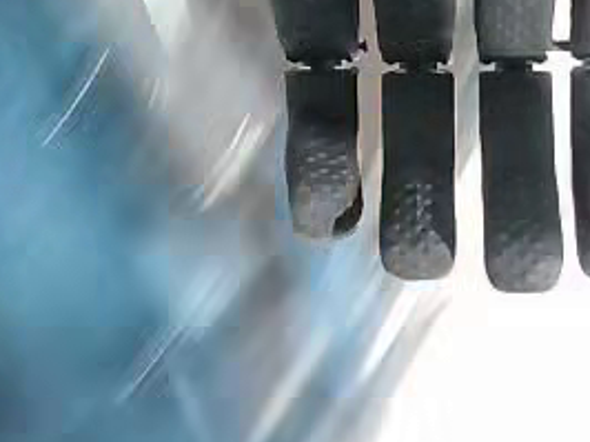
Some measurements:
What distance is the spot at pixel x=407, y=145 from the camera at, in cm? 13.6 cm
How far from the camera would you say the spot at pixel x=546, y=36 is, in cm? 12.5 cm
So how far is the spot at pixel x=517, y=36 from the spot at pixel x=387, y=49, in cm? 2.6 cm
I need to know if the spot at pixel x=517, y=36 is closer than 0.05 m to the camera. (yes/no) No
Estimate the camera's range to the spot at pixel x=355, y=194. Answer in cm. 14.4 cm
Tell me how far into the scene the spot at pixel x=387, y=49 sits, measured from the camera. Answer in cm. 13.2 cm
